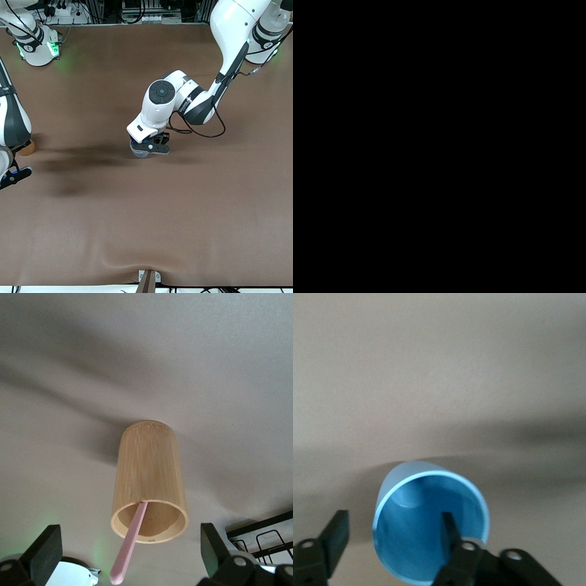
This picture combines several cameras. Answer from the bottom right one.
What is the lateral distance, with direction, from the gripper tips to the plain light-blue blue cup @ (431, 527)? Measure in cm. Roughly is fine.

right by 3

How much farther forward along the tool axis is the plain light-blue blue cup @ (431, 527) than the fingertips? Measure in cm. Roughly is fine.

4

